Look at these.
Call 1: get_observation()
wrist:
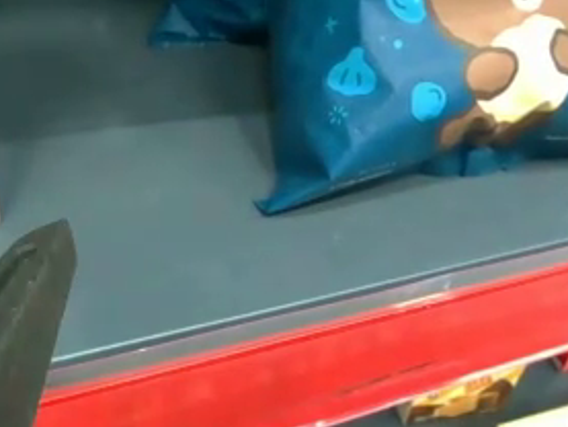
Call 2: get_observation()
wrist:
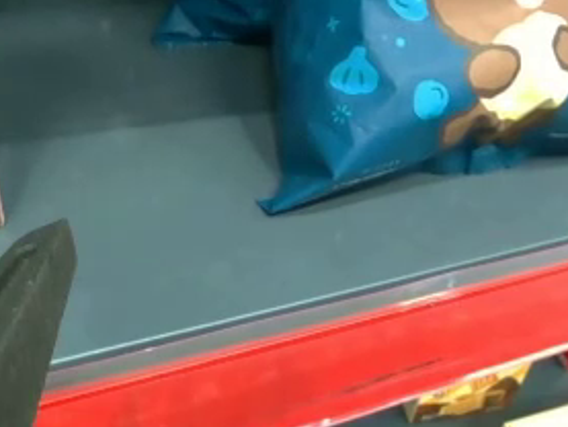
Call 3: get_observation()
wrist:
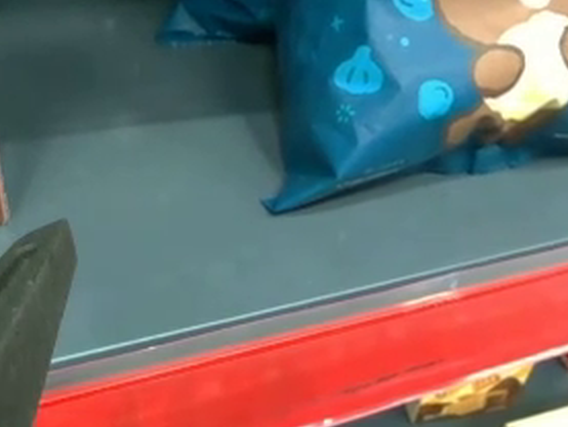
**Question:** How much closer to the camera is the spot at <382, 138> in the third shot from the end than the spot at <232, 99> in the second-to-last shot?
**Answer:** 3.7in

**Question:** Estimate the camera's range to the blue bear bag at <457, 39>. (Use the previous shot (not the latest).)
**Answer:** 10.5in

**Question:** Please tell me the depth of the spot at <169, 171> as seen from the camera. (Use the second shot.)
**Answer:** 11.8in

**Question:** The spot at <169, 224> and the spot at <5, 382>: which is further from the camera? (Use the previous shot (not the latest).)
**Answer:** the spot at <169, 224>

